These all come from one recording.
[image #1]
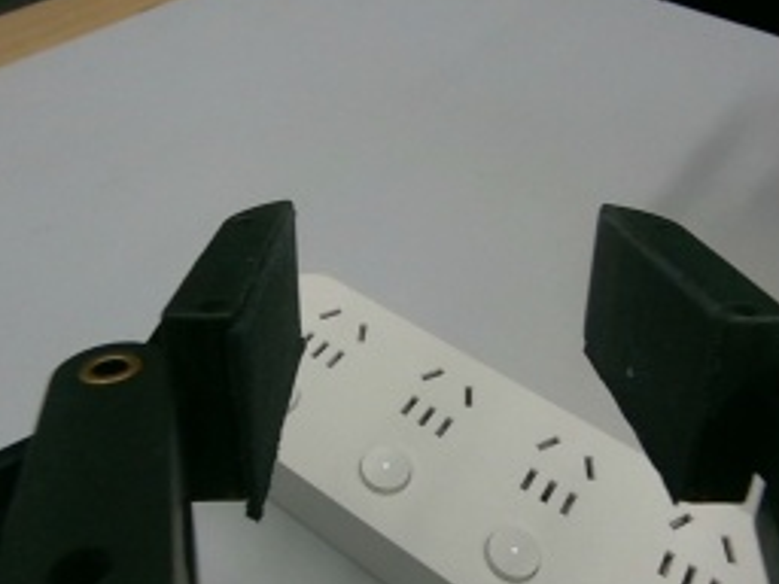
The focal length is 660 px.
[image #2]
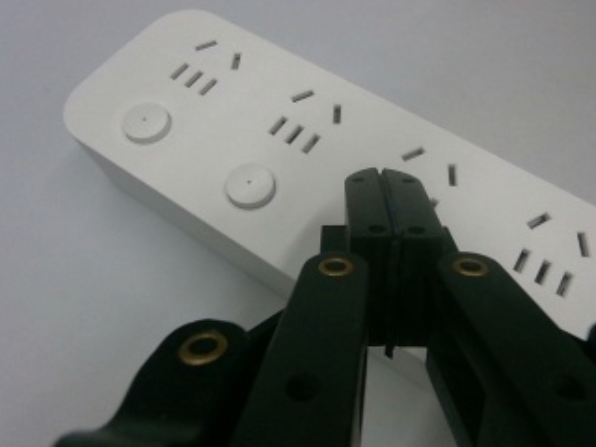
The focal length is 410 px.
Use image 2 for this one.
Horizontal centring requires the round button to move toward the right.
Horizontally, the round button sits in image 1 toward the right.
